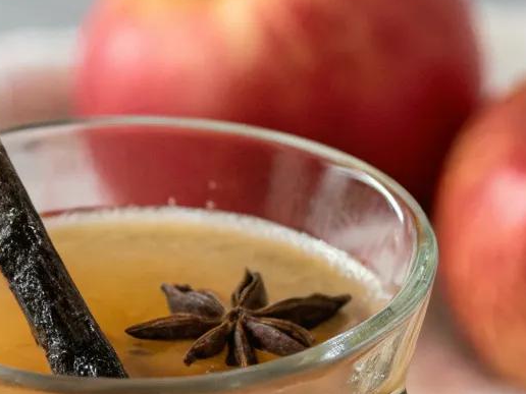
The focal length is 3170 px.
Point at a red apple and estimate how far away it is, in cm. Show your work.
Pixel: (294, 34)
Edge pixels: (93, 11), (478, 55)
Span in the image = sqrt((478 - 93)**2 + (55 - 11)**2) = 388 px
Physical span ~ 7.9 cm
Depth = focal length * physical span / span in the image = 3170 * 7.9 / 388 = 64.5 cm
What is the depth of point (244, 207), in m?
0.485
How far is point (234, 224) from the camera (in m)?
0.485
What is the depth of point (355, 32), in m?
0.641
